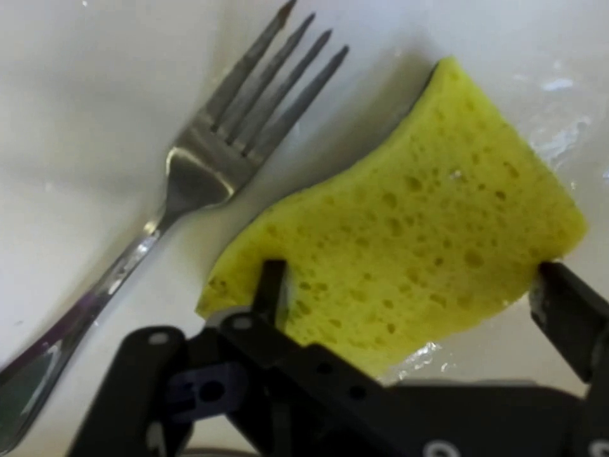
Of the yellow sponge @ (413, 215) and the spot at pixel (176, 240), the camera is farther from the spot at pixel (176, 240).
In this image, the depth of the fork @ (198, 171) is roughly 158 mm.
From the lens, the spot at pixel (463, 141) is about 138 mm away.
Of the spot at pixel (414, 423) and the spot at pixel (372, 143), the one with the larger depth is the spot at pixel (372, 143).
